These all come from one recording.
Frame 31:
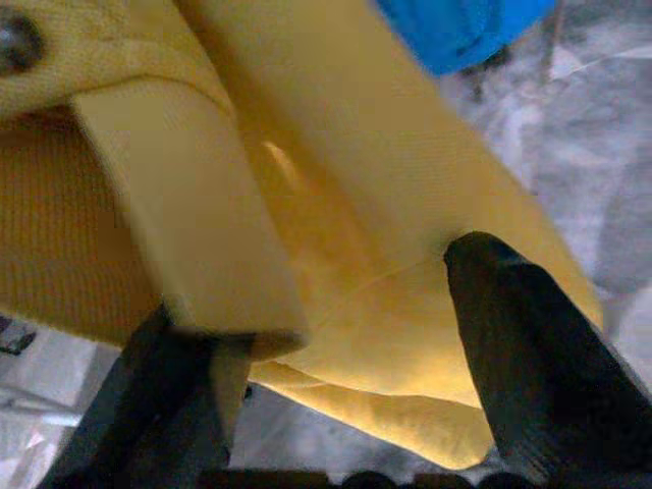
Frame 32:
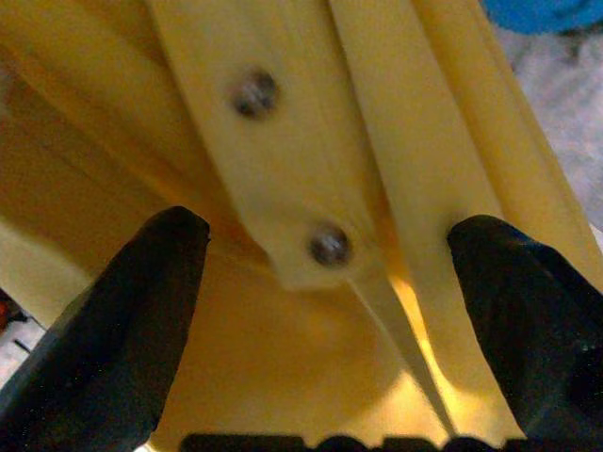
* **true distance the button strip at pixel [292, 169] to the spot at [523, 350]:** 2.2 in
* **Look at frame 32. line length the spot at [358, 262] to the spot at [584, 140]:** 34.4 in
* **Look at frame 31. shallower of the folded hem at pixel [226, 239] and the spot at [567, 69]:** The folded hem at pixel [226, 239]
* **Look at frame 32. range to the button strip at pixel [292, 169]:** 3.3 in
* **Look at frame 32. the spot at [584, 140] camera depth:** 29.6 in
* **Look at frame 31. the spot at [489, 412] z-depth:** 3.0 in
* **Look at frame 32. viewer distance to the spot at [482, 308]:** 3.2 in
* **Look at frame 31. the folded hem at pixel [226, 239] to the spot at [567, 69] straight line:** 40.7 in
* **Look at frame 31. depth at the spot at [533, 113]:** 34.1 in
